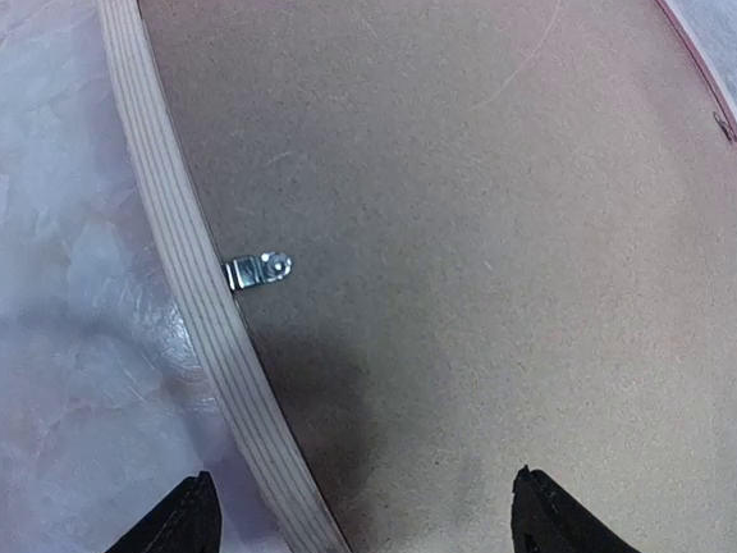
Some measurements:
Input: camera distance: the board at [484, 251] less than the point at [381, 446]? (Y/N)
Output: N
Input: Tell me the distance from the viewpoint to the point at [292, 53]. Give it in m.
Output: 0.141 metres
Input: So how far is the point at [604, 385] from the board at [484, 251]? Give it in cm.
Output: 6.8 centimetres
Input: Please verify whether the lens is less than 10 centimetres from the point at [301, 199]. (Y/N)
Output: N
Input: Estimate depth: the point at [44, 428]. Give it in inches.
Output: 4.1 inches
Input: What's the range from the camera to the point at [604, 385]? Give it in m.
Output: 0.147 metres
